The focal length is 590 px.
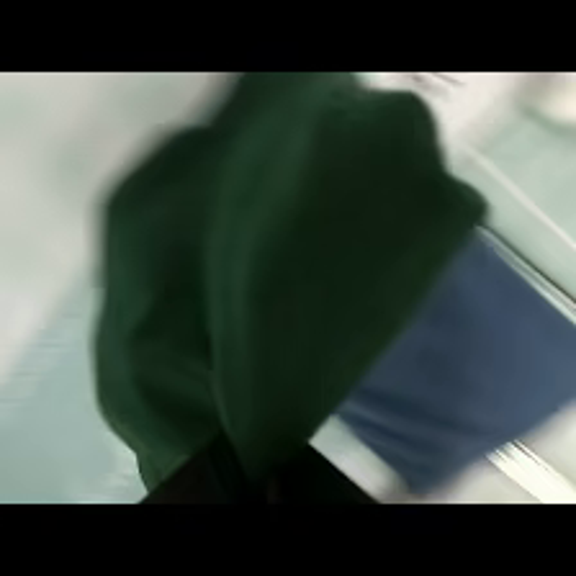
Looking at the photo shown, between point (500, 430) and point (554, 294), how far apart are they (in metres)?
0.112

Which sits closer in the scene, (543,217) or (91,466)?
(543,217)

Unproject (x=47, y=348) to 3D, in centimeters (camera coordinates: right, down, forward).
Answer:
(-18.8, 2.6, 54.8)

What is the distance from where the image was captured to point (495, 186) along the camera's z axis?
0.413 meters

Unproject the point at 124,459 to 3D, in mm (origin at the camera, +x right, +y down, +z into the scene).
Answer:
(-117, 130, 552)

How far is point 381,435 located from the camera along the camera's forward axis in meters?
0.483

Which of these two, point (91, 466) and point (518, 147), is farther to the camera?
point (91, 466)

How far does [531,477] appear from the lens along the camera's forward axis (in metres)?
0.460

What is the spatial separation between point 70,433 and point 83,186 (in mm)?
231

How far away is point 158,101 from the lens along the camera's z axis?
47.2 centimetres

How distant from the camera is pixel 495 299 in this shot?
17.07 inches

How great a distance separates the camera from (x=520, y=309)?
1.418 feet

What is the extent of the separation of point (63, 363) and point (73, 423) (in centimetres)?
5.8

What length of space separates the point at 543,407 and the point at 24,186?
465 millimetres

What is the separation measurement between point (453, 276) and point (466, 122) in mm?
108

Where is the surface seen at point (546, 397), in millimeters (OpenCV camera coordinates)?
(222, 58, 444)

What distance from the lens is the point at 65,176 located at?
0.508 m

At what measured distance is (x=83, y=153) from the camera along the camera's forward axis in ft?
1.638

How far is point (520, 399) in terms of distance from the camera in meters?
0.449

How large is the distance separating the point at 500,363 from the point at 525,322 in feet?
0.118
